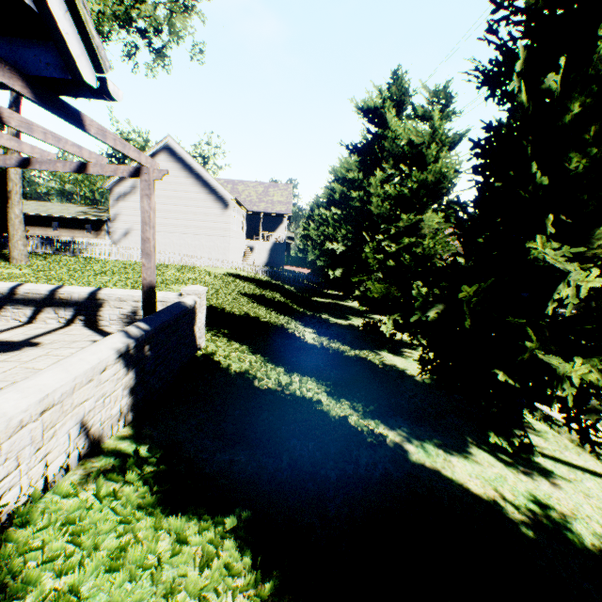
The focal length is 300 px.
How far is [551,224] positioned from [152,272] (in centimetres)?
645

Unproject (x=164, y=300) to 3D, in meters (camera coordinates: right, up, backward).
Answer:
(-2.98, 0.01, -6.55)

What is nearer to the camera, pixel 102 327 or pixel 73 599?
pixel 73 599

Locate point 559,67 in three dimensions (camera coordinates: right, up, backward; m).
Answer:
(4.00, 3.62, -4.67)

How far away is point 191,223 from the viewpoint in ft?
86.5

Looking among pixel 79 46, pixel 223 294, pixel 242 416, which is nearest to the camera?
pixel 79 46

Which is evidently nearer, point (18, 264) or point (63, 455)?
point (63, 455)

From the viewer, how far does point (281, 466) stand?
3691 mm

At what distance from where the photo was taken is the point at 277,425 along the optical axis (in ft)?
15.0

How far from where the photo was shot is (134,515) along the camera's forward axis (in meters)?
2.13

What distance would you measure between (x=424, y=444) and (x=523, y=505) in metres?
1.44

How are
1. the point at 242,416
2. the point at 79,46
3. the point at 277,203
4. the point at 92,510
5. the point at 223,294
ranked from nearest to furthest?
the point at 92,510 < the point at 79,46 < the point at 242,416 < the point at 223,294 < the point at 277,203

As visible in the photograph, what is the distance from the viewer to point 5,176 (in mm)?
27609

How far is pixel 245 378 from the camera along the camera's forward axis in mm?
6203

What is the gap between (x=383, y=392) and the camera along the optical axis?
7.01m

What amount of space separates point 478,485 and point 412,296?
282 inches

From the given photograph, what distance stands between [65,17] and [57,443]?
3306mm

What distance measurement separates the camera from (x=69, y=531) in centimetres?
208

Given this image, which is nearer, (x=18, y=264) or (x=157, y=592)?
(x=157, y=592)

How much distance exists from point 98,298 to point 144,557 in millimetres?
5933

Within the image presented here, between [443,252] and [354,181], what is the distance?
21.3 feet

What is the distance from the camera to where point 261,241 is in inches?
1449

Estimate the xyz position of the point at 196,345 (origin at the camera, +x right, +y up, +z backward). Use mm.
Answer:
(-2276, -969, -6531)
